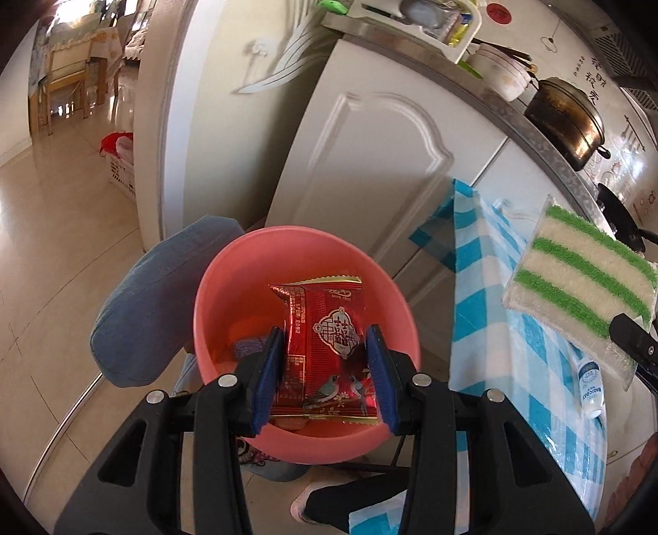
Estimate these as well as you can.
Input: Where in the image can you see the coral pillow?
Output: No coral pillow in view, so I can't say.
Input: how far away is the point at <275, 346> from the red snack wrapper at <329, 353>
In cm, please.
Output: About 2.3 cm.
Input: Tell me the distance from the viewpoint to the point at <163, 243>. In cm, please.
Output: Somewhere near 21.5 cm.
Input: Where in the image can you see the pink bin?
Output: <230, 280>
